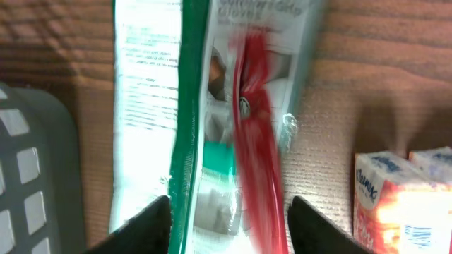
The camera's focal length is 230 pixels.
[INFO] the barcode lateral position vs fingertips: Right by 9 cm.
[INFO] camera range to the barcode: 11 cm.
